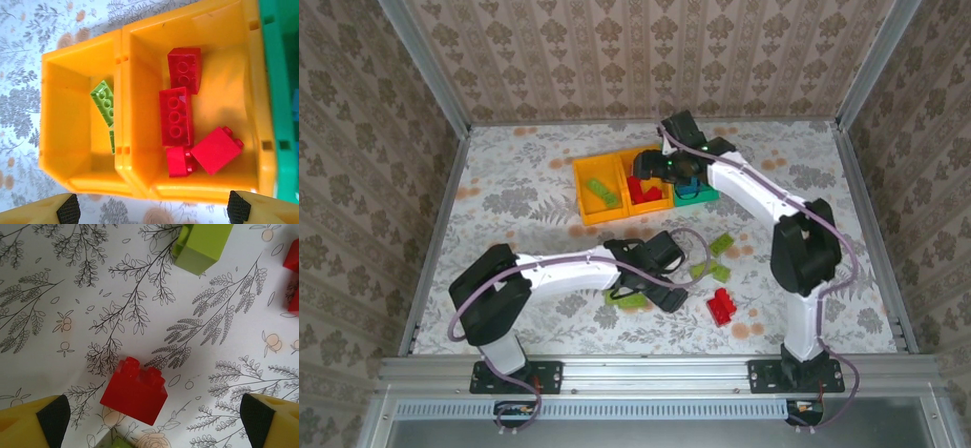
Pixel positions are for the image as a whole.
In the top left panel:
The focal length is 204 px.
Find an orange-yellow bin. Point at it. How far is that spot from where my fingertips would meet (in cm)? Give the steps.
Where the fingertips would meet: at (153, 201), depth: about 9.3 cm
Orange-yellow bin: at (191, 23), depth: about 18.3 cm
Forward = object depth - fingertip depth = 18.3 - 9.3 = 9.0 cm
Right of the fingertips: about 3.5 cm
Down from the fingertips: about -12.7 cm
Distance = sqrt(forward^2 + right^2 + down^2) = sqrt(9.0^2 + 3.5^2 + (-12.7)^2) = 16.0 cm
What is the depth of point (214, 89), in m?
0.231
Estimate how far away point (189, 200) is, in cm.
19.8
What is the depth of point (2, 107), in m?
0.426
